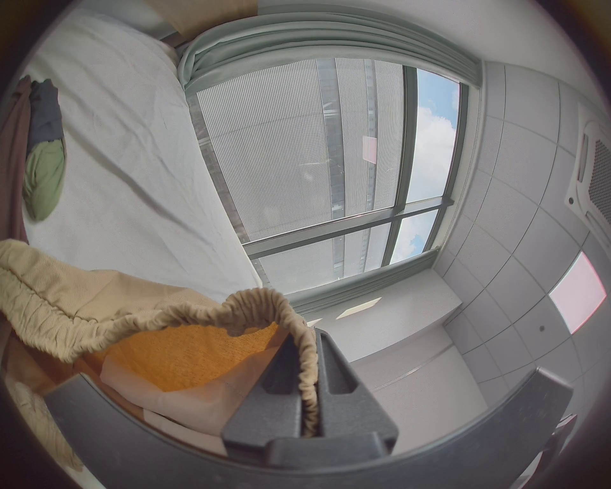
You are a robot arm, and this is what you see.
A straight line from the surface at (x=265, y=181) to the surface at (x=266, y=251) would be 2.0 ft long.
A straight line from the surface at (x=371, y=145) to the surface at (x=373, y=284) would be 5.5 ft long.
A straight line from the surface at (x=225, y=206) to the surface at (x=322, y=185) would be 2.7 ft long.
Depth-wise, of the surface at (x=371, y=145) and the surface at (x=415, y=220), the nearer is the surface at (x=371, y=145).
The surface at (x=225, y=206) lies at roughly 4.0 ft from the camera.
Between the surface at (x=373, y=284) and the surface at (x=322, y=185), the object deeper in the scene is the surface at (x=373, y=284).
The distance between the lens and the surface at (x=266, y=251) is 4.8 ft.
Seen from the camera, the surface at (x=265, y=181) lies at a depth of 3.9 ft.
